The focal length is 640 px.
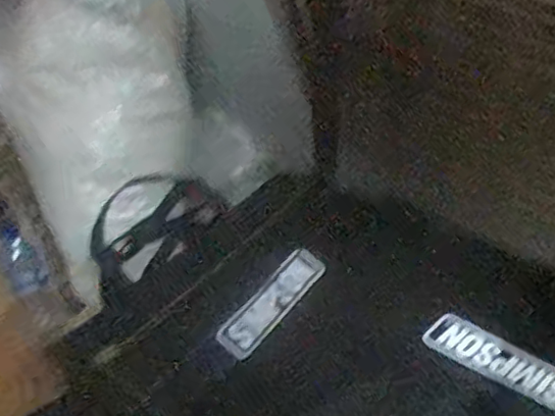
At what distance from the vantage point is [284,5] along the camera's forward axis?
105.3 cm

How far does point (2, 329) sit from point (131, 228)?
1.094 ft

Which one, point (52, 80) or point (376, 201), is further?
point (52, 80)

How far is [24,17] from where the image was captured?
150.2 centimetres

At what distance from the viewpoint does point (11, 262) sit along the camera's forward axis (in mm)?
1282

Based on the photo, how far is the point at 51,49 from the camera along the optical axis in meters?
1.454

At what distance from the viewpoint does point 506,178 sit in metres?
1.076

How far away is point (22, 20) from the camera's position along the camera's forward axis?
4.941 feet

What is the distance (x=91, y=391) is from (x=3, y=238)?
1.132 feet

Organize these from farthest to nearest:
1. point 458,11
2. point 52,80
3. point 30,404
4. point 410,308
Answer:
point 52,80 > point 30,404 > point 410,308 > point 458,11

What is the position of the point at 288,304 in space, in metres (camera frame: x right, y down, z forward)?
(0.019, 0.172, 1.138)

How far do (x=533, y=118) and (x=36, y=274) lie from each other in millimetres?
986

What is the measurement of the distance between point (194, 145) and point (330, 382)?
1.963 ft

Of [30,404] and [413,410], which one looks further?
[30,404]

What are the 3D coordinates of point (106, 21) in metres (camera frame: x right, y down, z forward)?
(-0.361, -0.393, 1.348)

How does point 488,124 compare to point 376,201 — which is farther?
point 376,201

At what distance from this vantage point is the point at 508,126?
3.437 ft

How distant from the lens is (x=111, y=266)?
1.338 m

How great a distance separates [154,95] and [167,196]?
8.53 inches

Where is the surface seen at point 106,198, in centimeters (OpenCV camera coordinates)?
(-35.7, -2.0, 133.4)

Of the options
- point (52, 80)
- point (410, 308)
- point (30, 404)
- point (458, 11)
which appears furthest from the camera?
point (52, 80)

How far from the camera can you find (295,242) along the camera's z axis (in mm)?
1246

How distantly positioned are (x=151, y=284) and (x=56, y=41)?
1.960 feet
